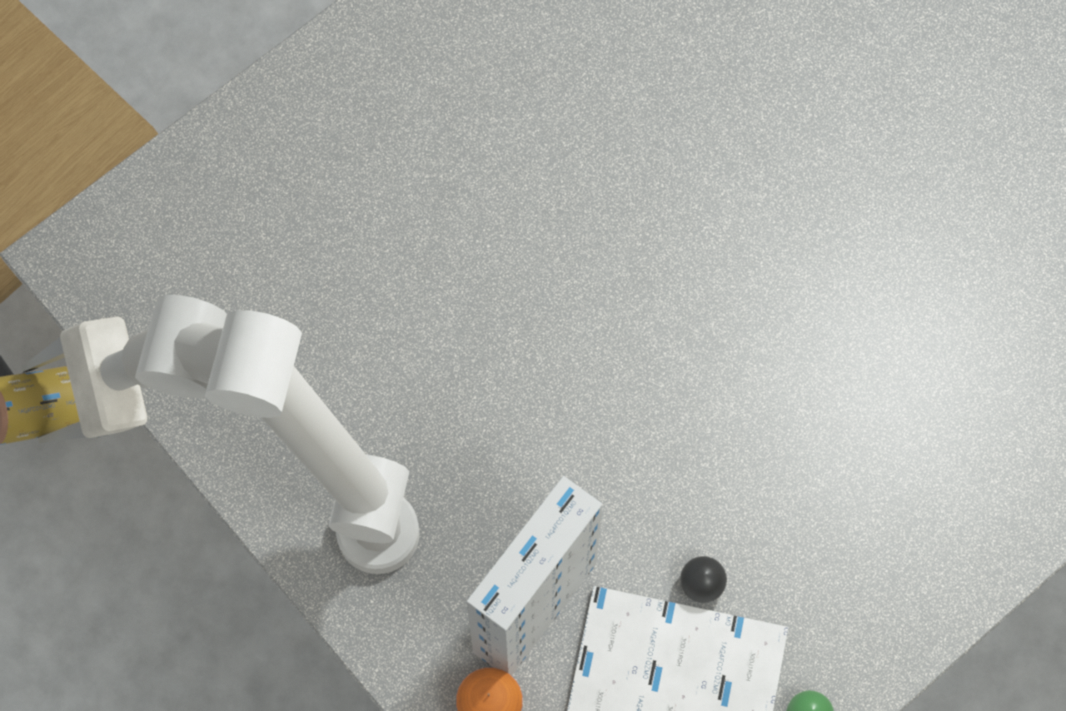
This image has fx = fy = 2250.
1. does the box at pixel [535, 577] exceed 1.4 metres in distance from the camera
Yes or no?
yes
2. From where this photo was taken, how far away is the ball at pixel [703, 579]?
About 2.69 metres from the camera.
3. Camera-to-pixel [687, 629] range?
Maybe 2.71 metres.
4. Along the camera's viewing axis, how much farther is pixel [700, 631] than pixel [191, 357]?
Around 0.49 metres, I think.
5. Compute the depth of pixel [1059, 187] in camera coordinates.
The depth is 2.91 metres.
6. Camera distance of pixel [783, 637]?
2.71 metres, roughly.
